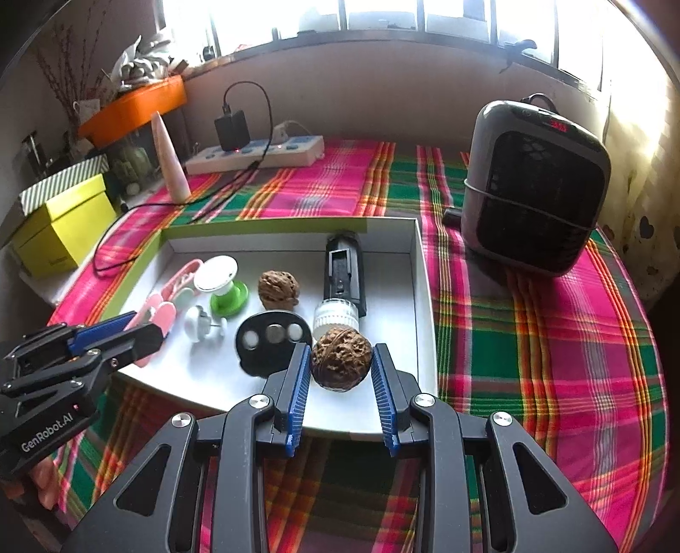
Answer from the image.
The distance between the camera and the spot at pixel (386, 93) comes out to 377 millimetres.
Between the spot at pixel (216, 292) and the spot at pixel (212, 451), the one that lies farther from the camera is the spot at pixel (216, 292).
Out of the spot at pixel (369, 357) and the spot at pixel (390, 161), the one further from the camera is the spot at pixel (390, 161).
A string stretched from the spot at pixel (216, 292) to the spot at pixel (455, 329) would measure 163 millimetres.
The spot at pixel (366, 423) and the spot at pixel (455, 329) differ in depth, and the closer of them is the spot at pixel (366, 423).
